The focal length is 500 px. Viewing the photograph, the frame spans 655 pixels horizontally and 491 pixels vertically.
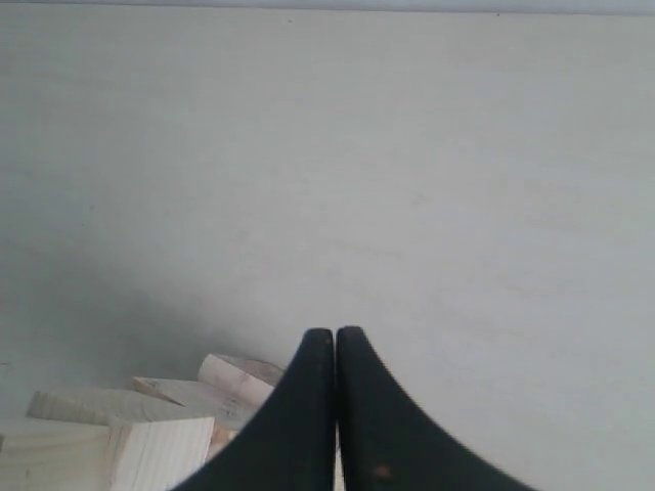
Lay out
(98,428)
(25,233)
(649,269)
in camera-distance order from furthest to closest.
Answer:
1. (25,233)
2. (649,269)
3. (98,428)

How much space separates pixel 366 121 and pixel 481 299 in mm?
162

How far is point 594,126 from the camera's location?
32.8cm

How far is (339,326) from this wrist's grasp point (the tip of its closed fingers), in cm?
23.2

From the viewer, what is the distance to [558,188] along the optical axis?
324mm

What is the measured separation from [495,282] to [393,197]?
9.3 cm

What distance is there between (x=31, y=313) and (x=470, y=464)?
0.491m

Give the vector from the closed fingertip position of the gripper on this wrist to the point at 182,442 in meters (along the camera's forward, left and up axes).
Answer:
(0.072, 0.056, -0.048)

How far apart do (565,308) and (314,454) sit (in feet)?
0.898

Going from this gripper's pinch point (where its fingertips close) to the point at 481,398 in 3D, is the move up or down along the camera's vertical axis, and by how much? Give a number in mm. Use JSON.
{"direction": "down", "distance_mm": 69}

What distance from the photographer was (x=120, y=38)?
53.5 cm

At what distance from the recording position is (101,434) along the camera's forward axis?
0.562 feet

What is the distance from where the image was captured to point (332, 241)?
37.2cm

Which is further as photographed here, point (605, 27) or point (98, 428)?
point (605, 27)

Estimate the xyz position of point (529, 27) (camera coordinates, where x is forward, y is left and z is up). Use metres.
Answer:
(0.367, -0.147, 0.144)

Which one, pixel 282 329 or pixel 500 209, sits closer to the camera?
pixel 500 209

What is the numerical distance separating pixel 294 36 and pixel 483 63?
0.557 feet

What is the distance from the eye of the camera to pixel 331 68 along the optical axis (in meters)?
0.422

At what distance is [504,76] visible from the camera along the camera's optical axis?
362mm

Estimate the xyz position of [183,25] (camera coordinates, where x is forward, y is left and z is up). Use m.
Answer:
(0.506, 0.141, 0.200)

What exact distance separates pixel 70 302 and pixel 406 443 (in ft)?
1.465

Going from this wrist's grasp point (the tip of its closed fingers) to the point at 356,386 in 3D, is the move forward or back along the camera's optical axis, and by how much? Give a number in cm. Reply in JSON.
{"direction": "back", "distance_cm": 3.1}

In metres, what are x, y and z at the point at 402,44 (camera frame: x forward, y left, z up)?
(0.403, -0.061, 0.145)

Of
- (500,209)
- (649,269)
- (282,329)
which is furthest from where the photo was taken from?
(282,329)

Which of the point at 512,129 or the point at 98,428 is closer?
the point at 98,428

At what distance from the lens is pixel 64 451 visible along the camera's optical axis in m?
0.173

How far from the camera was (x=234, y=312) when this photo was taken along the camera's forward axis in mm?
384
